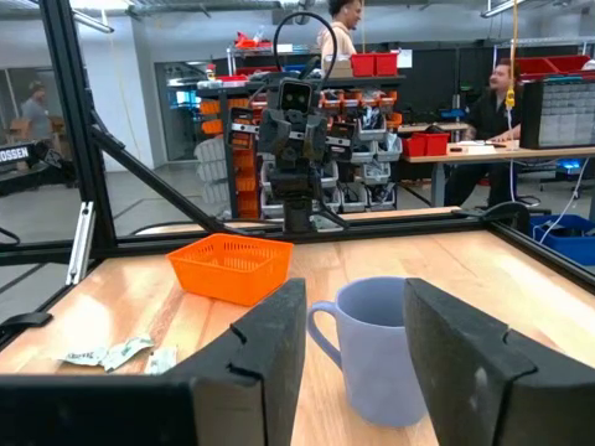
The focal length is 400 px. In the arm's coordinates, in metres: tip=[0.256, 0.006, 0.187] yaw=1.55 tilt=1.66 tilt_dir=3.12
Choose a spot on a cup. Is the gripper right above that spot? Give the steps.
Cup: pixel (371, 358)
Where the gripper would land: below the picture
Offset right in the picture ≈ 0.022 m
Offset up in the picture ≈ 0.160 m
Picture right, in the arm's axes = (cos(yaw), sin(yaw)) = (cos(1.55), sin(1.55)) = (0.021, 1.000)
Picture up, in the arm's axes = (-sin(yaw), cos(yaw)) = (-1.000, 0.021)
Move = offset right * picture right + offset up * picture up = 0.022 * (0.021, 1.000) + 0.160 * (-1.000, 0.021) = (-0.160, 0.025) m
Target = tip + move = (0.256, 0.006) + (-0.160, 0.025) = (0.096, 0.031) m
Distance to move = sqrt((-0.160)^2 + 0.025^2) = 0.162 m
Lined up (within 0.02 m)? 0.162 >= 0.02, so no
